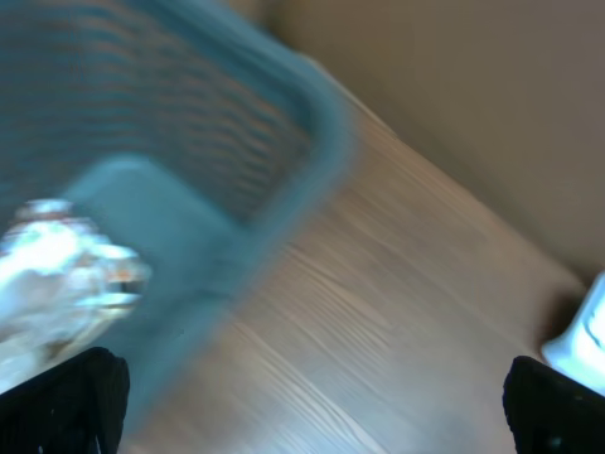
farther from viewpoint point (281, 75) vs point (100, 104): Point (100, 104).
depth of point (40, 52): 35.3 centimeters.
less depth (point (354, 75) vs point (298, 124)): Point (298, 124).
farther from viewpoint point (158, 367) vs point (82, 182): Point (82, 182).
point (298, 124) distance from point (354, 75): 41.6 centimeters.
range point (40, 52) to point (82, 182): 16.6 centimeters.
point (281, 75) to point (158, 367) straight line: 20.5 centimeters.
